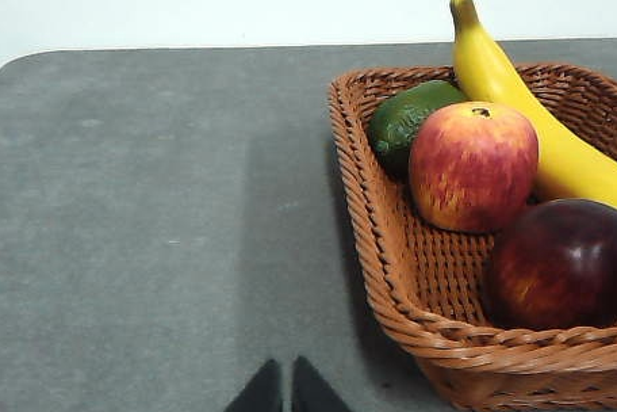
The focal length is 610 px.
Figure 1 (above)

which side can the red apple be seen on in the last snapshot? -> Right
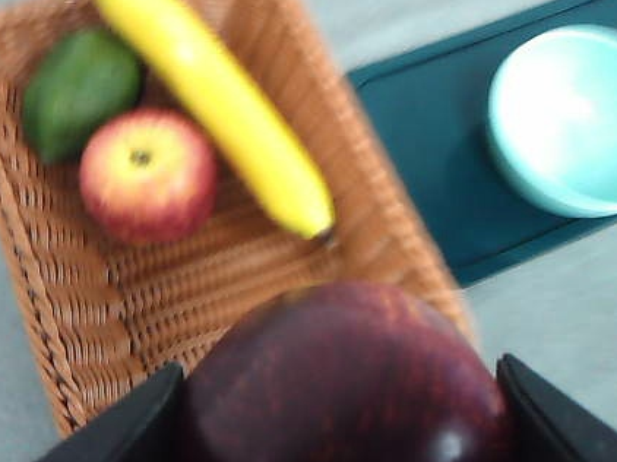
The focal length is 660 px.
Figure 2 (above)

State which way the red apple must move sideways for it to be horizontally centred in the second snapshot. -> Right
